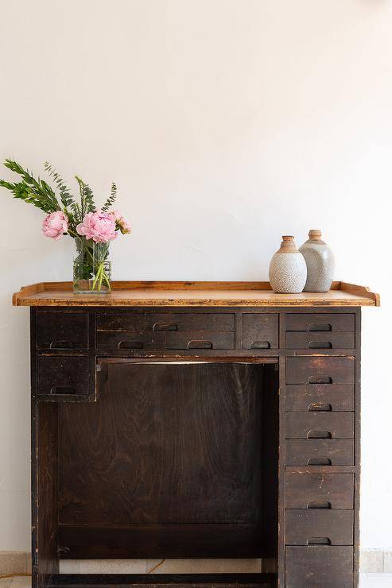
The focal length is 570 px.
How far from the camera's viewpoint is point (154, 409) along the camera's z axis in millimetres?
2363

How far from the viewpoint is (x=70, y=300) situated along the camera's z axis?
188cm

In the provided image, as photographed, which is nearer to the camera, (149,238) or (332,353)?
(332,353)

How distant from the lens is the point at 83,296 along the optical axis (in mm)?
2016

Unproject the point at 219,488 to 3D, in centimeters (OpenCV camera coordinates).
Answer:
(10, 81, 238)

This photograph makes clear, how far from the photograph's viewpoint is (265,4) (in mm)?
2303

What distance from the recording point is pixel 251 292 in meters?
2.28

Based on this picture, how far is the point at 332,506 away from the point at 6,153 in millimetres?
1825

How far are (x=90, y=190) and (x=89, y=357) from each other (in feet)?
2.12

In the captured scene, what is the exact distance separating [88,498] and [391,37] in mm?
2266

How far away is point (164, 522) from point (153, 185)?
55.3 inches

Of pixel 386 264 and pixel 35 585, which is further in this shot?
pixel 386 264

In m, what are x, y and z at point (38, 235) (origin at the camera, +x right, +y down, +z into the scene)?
(-0.64, -0.24, 2.33)

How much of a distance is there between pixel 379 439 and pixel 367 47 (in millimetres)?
1618

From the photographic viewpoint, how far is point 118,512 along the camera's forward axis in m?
2.38

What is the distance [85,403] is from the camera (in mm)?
2359

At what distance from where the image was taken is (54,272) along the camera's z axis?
2.33m

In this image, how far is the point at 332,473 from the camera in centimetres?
197

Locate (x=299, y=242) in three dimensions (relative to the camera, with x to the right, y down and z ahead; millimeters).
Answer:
(425, -211, 2348)

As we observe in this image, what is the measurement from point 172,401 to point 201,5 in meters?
1.61
